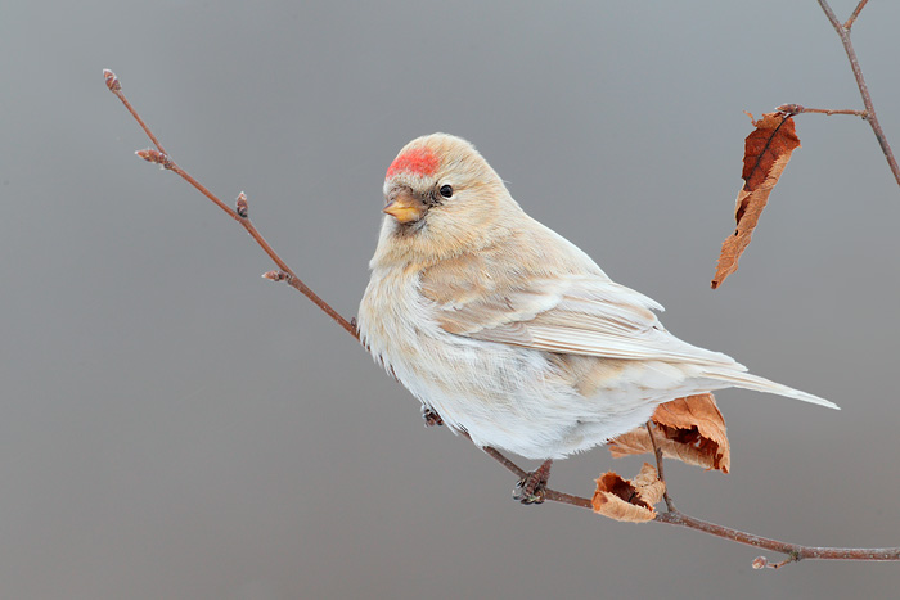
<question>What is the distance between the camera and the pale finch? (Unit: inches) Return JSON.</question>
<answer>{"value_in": 11.7}</answer>
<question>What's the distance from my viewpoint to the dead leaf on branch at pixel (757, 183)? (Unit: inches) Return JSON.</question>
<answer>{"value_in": 10.2}</answer>
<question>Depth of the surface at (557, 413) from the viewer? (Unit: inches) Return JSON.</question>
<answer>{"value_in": 11.3}</answer>
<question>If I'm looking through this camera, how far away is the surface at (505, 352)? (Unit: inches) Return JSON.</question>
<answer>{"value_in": 11.6}</answer>
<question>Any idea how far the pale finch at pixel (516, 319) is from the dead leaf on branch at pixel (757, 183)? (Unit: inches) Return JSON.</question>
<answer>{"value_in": 2.7}</answer>
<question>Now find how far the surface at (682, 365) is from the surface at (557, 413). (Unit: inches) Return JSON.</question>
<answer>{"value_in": 1.3}</answer>
